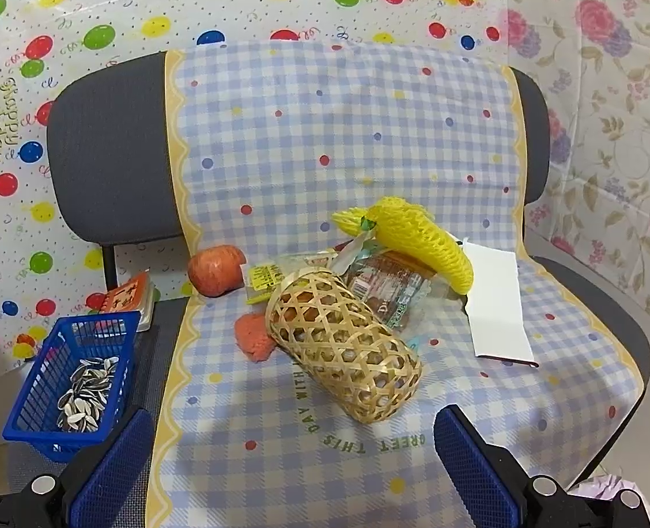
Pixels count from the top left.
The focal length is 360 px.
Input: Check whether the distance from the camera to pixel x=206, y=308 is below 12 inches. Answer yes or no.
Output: no
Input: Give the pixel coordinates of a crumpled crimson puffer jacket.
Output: There isn't a crumpled crimson puffer jacket in this view.
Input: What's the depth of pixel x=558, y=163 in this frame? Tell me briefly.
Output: I'd say 27.3 inches.
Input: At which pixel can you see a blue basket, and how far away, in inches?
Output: x=82, y=368, 11.9 inches
